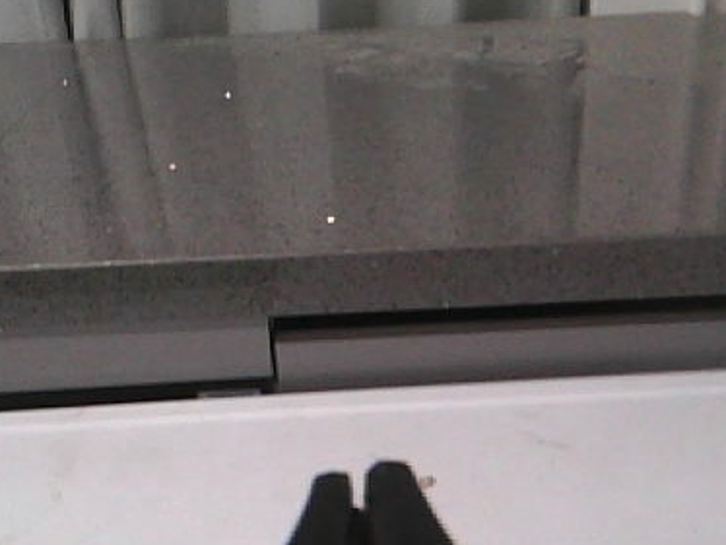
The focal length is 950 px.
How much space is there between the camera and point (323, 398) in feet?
1.94

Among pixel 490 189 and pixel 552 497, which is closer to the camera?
pixel 552 497

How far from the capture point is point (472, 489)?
0.51 m

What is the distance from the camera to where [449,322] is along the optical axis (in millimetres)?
604

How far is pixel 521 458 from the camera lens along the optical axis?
52.9cm

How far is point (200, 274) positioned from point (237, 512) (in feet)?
0.46

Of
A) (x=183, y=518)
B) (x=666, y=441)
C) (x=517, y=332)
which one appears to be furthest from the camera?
(x=517, y=332)

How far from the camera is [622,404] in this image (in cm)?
57.5

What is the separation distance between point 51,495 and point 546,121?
0.47 meters

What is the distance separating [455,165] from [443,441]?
218mm

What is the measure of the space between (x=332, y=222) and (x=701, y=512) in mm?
266

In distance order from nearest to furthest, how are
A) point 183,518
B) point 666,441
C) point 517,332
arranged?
point 183,518 → point 666,441 → point 517,332

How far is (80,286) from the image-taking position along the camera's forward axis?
0.55m

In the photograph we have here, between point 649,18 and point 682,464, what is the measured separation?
72.0 cm

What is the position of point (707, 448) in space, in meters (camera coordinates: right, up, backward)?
(0.190, -0.098, -0.533)

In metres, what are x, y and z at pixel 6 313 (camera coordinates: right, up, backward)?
(-0.207, -0.024, -0.556)

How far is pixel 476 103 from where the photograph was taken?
0.82 m

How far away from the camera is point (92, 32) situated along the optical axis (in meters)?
1.10

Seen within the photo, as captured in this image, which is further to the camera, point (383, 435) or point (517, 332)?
point (517, 332)

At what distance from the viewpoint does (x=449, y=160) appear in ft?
2.27

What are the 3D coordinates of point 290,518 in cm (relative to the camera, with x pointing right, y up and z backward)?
(-3.7, -12.7, -49.0)

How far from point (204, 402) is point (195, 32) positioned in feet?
2.20

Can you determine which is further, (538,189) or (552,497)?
(538,189)
